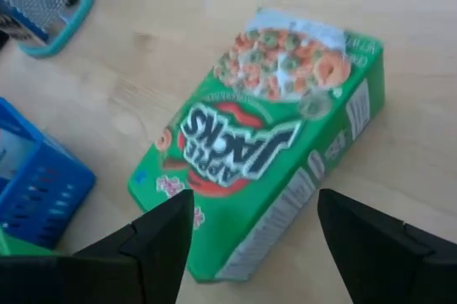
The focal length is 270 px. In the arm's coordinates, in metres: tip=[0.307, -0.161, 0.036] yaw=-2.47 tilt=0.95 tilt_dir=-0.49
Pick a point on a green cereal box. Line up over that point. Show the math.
Green cereal box: pixel (283, 105)
Spot straight below the gripper: (255, 199)
Offset right in the image ≈ 0.015 m
Offset up in the image ≈ 0.039 m
Image right, in the arm's axes = (cos(yaw), sin(yaw)) = (cos(-2.47), sin(-2.47)) = (-0.783, -0.622)
Image up, in the arm's axes = (-sin(yaw), cos(yaw)) = (0.622, -0.783)
Move = offset right × image right + offset up × image up = 0.015 × (-0.783, -0.622) + 0.039 × (0.622, -0.783) = (0.013, -0.040) m
Goal = tip + move = (0.307, -0.161) + (0.013, -0.040) = (0.320, -0.201) m
Length of the move = √(0.013² + (-0.040)²) = 0.042 m
Lined up before moving (within 0.02 m)? 0.042 ≥ 0.02, so no
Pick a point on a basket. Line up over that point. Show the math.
Basket: pixel (30, 203)
Spot straight below the gripper: (255, 199)
Offset right in the image ≈ -0.157 m
Offset up in the image ≈ 0.018 m
Image right, in the arm's axes = (cos(yaw), sin(yaw)) = (cos(-2.47), sin(-2.47)) = (-0.783, -0.622)
Image up, in the arm's axes = (-sin(yaw), cos(yaw)) = (0.622, -0.783)
Move = offset right × image right + offset up × image up = -0.157 × (-0.783, -0.622) + 0.018 × (0.622, -0.783) = (0.134, 0.084) m
Goal = tip + move = (0.307, -0.161) + (0.134, 0.084) = (0.441, -0.077) m
Length of the move = √(0.134² + 0.084²) = 0.158 m
Lined up before moving (within 0.02 m)? 0.158 ≥ 0.02, so no
